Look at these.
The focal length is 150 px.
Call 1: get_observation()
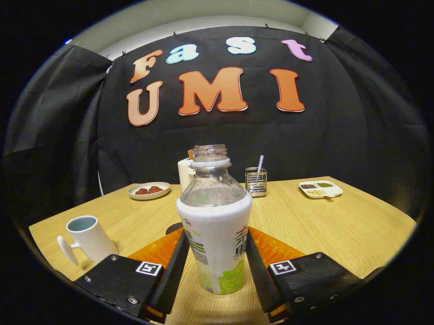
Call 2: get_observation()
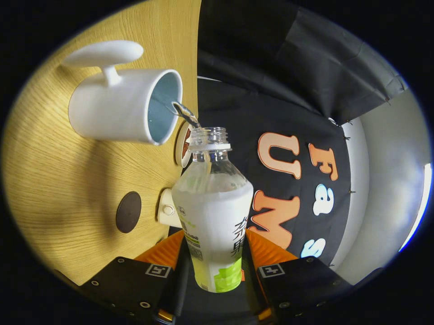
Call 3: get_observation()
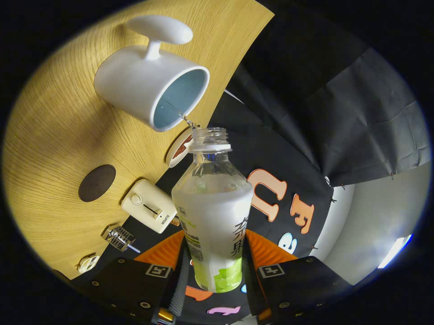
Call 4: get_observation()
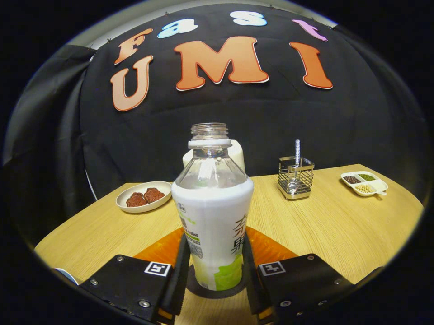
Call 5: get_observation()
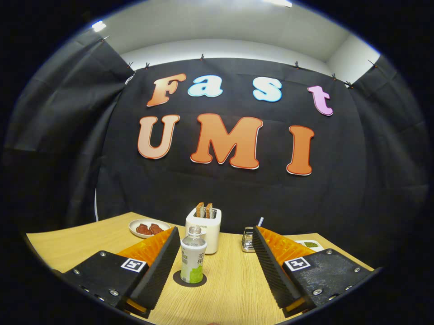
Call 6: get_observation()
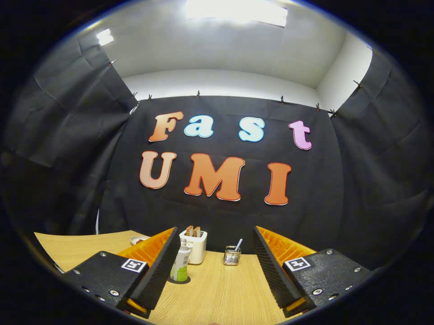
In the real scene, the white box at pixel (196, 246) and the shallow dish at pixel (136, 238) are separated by 443 mm, point to point.
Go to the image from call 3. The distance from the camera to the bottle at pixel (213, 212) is 80 mm.
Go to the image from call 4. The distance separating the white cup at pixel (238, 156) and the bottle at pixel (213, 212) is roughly 231 mm.
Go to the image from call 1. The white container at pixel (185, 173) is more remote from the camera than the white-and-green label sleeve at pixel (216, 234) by 367 mm.
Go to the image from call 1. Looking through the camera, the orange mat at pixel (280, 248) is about 92 mm away.
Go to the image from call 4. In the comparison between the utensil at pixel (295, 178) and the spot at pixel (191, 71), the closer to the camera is the utensil at pixel (295, 178).
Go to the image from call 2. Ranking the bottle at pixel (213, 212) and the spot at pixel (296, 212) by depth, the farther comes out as the spot at pixel (296, 212).
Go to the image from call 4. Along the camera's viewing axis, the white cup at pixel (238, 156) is 301 mm out.
